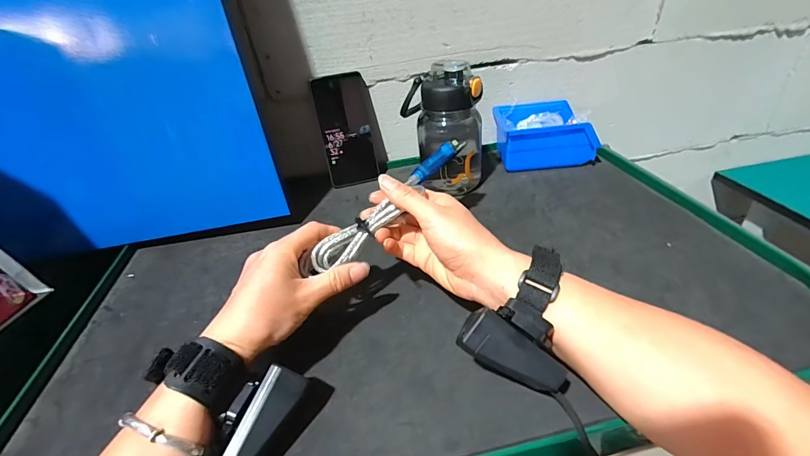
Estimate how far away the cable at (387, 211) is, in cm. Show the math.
Endpoints: (301, 274), (466, 143)
Physical size ≈ 20.8 cm
Size in pixels = √((466 − 301)² + (274 − 143)²) = 211 px
Focal length ≈ 380 px
Depth = focal length × physical size ÷ size in pixels = 380 × 20.8 ÷ 211 = 37.5 cm
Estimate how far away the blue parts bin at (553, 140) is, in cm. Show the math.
Endpoints: (497, 146), (597, 135)
Physical size ≈ 15.8 cm
Size in pixels = √((597 − 497)² + (146 − 135)²) = 101 px
Depth = focal length × physical size ÷ size in pixels = 380 × 15.8 ÷ 101 = 59.4 cm
